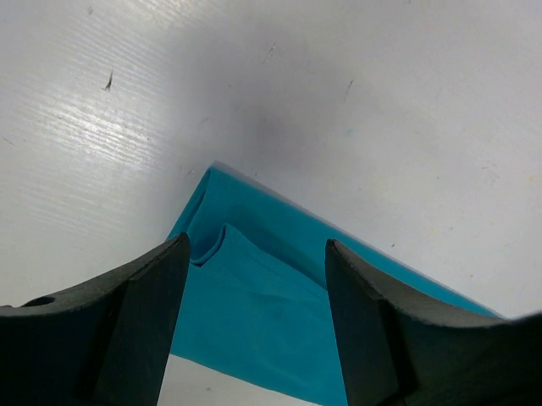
how far away is the point at <506, 188> from the camera in this shot
Answer in mm. 325
how far away is the point at <229, 249> from the camera in this shot
Answer in mm. 268
how far away is the point at <251, 123> from the camera in this shot
Answer in mm. 244
how far away is the point at <227, 359> from the camera in this shot
Answer in mm. 346
